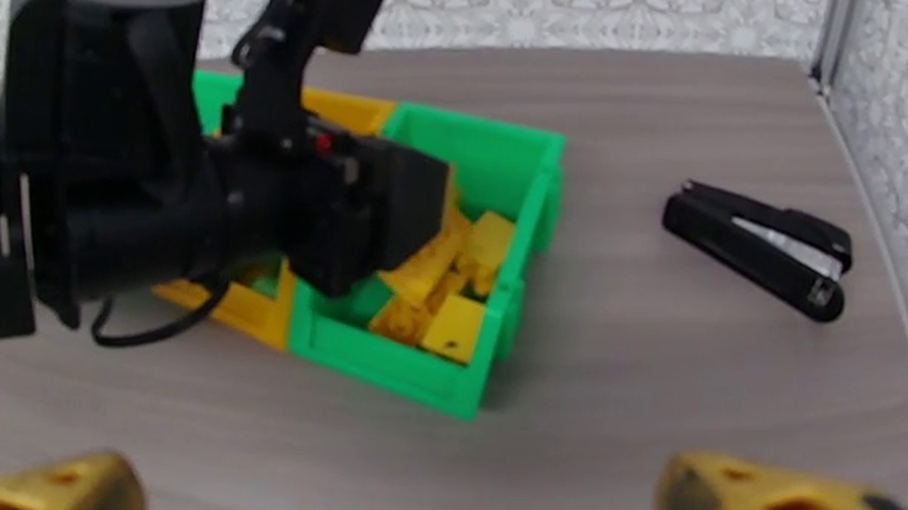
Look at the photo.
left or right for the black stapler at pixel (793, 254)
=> right
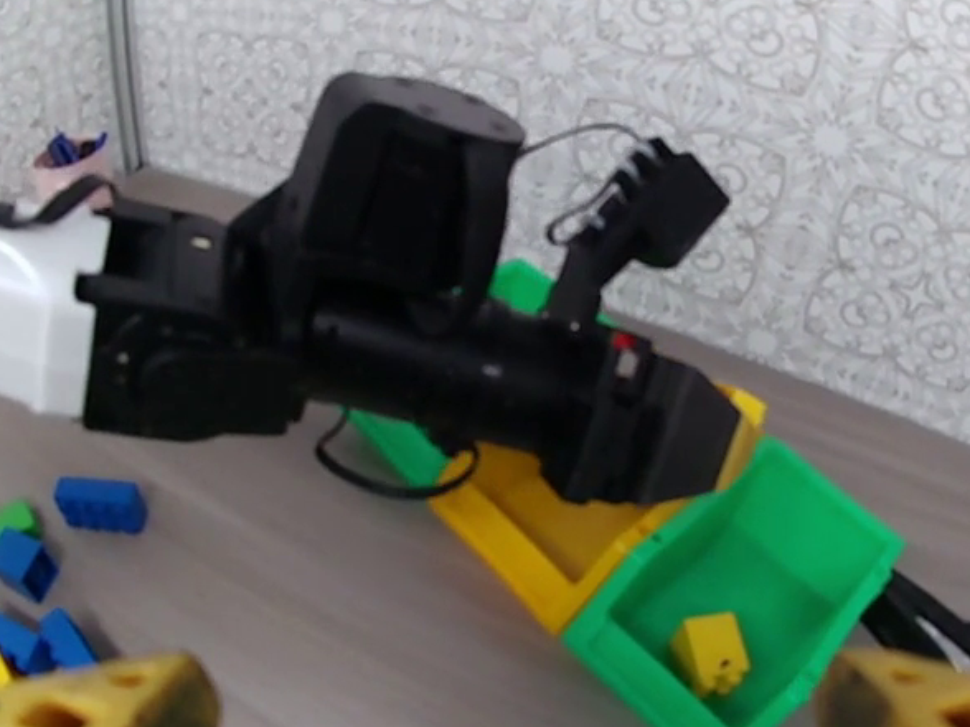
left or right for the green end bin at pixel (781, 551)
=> right
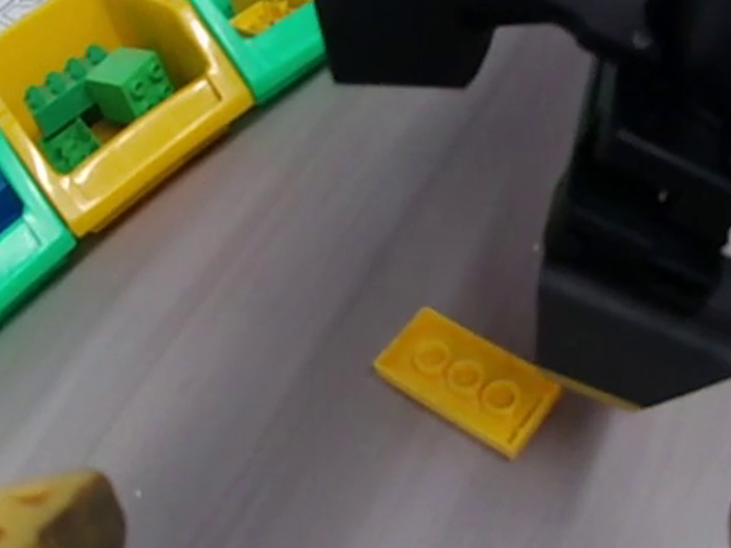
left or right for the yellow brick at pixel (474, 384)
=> right
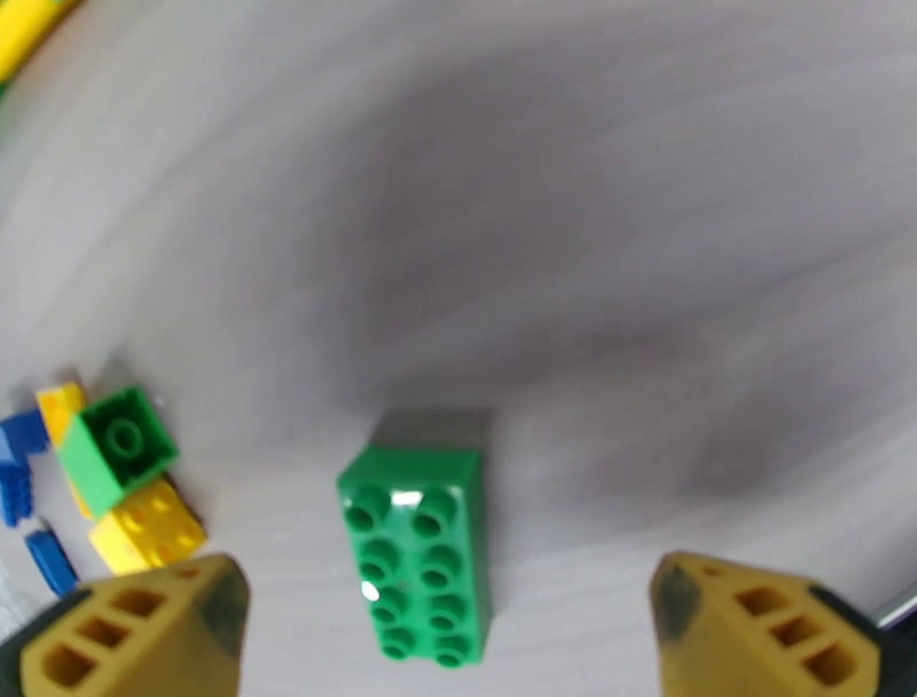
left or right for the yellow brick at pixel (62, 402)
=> left
